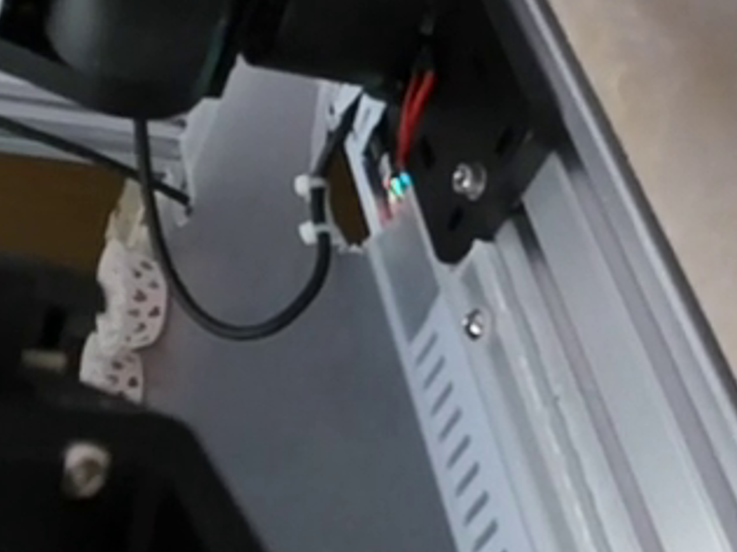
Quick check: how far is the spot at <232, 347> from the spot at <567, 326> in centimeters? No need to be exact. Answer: 29 cm.
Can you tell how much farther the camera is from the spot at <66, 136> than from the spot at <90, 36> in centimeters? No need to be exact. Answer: 37 cm.
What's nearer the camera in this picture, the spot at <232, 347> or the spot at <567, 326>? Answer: The spot at <567, 326>.
